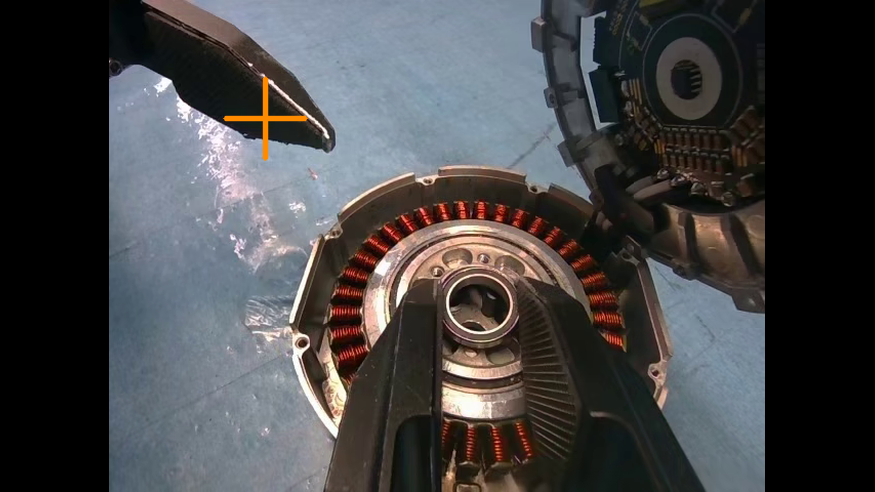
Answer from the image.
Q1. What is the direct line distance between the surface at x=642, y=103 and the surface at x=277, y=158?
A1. Approx. 14.7 cm

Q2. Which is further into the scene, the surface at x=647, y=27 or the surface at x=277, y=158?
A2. The surface at x=277, y=158

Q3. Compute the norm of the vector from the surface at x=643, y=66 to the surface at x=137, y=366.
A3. Approx. 15.9 cm

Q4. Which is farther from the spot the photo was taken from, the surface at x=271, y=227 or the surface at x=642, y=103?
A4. The surface at x=271, y=227

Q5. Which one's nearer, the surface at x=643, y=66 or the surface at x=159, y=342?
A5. The surface at x=643, y=66

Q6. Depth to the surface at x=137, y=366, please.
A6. Approx. 12.2 cm

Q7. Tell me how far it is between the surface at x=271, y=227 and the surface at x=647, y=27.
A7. Approx. 13.5 cm

